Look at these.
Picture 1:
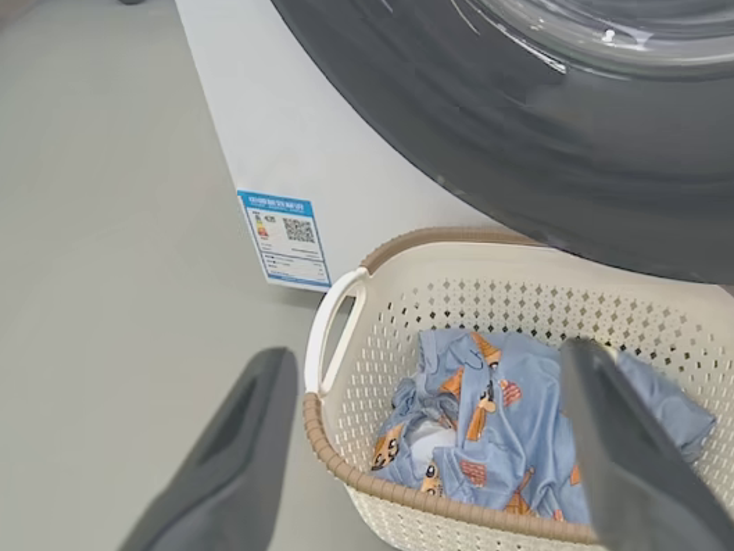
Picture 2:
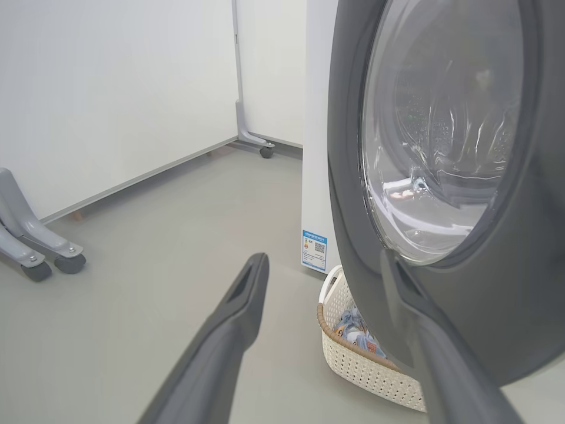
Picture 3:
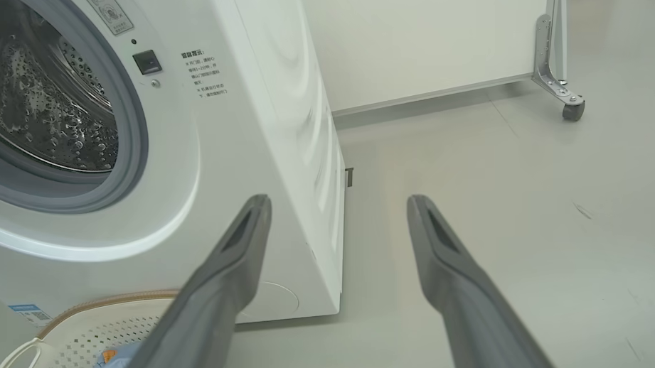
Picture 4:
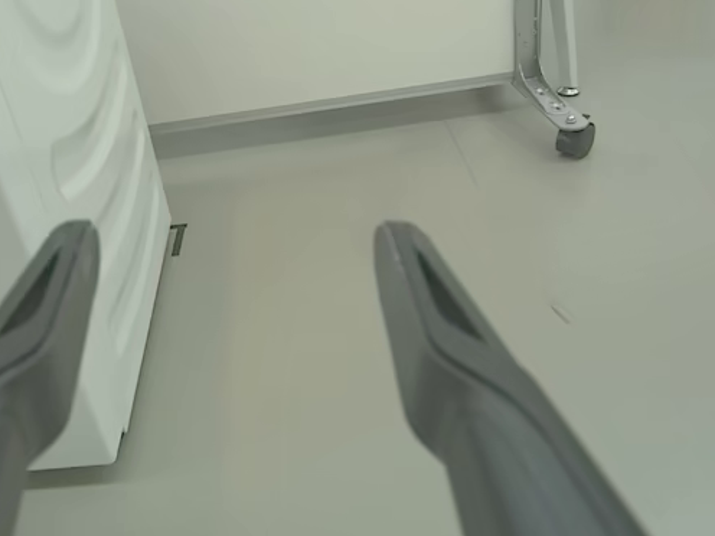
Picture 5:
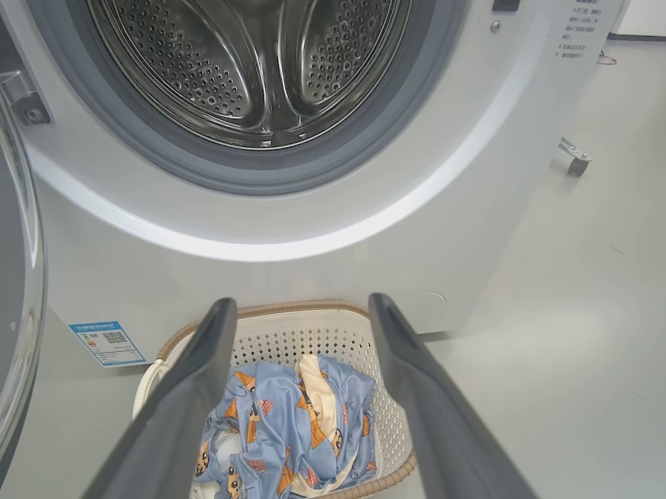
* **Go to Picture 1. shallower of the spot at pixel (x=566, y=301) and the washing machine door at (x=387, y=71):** the washing machine door at (x=387, y=71)
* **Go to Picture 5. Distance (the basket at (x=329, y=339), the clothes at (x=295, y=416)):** 115 mm
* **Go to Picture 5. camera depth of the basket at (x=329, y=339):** 497 mm
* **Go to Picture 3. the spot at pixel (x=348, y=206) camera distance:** 797 mm
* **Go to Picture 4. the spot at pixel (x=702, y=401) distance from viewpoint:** 701 mm
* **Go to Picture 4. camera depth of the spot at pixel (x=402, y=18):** 1056 mm
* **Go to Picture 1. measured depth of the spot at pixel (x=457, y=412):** 491 mm
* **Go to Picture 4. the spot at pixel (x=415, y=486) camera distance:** 644 mm
